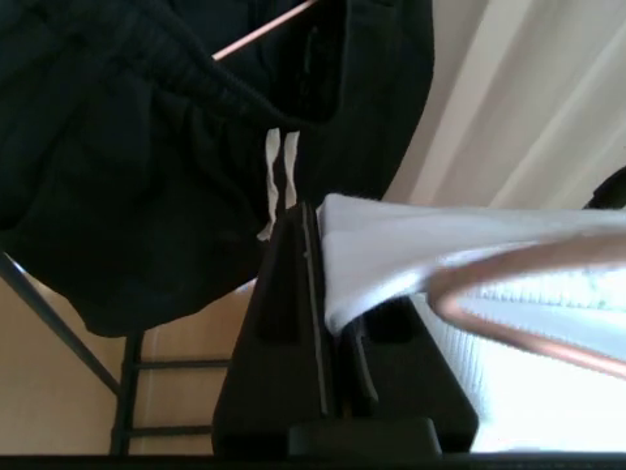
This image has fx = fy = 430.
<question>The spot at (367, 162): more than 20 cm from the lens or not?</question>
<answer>yes</answer>
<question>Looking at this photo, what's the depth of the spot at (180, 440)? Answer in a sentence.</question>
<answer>In camera coordinates, the spot at (180, 440) has a depth of 98.9 cm.</answer>
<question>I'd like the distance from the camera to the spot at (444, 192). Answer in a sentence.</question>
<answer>The spot at (444, 192) has a depth from the camera of 108.8 cm.</answer>
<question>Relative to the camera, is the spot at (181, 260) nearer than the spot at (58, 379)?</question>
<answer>yes</answer>
